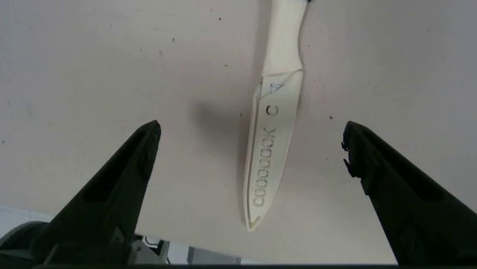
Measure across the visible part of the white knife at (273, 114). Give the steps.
Actual size: about 2.6 cm
Edge pixels: (251, 111), (294, 118)
Apparent size = sqrt((294 - 251)^2 + (118 - 111)^2) = 44 px
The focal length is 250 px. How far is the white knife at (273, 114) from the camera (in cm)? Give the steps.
Distance from the camera = focal length * actual size / apparent size = 250 * 2.6 / 44 = 14.8 cm
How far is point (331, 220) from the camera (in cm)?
17.8
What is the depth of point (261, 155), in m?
0.16
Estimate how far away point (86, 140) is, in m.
0.17
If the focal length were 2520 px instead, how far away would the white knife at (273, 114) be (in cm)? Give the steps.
Distance from the camera = focal length * actual size / apparent size = 2520 * 2.6 / 44 = 148.9 cm
